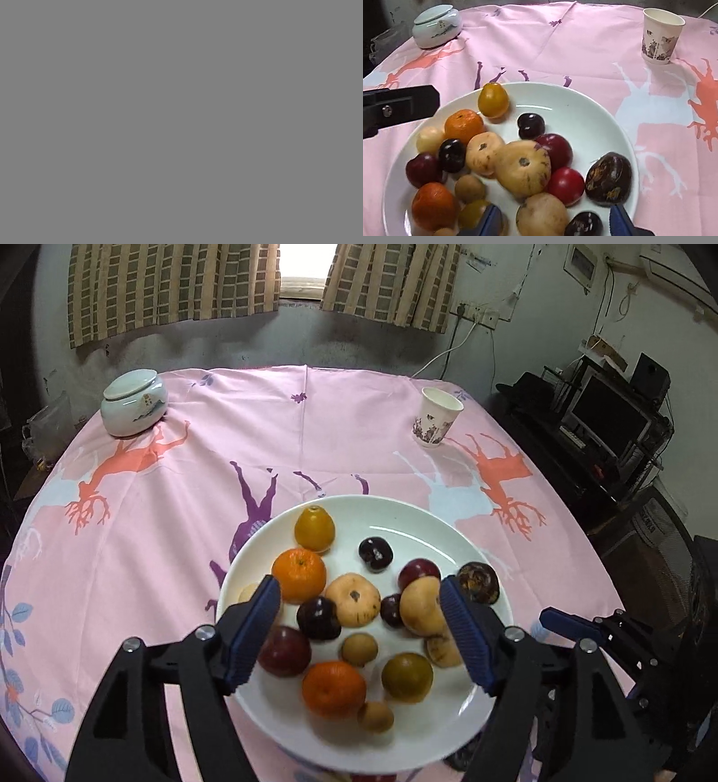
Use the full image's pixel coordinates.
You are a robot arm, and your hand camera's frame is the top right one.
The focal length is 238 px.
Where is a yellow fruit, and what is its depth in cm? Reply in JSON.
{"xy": [492, 100], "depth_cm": 26.2}
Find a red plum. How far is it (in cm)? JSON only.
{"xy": [570, 186], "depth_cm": 19.5}
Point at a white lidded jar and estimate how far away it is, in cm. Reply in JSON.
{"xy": [437, 26], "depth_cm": 45.8}
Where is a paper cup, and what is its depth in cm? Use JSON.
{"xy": [661, 35], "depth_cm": 31.3}
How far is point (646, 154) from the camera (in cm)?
24.2
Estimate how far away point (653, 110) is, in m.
0.28
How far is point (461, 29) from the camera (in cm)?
54.2
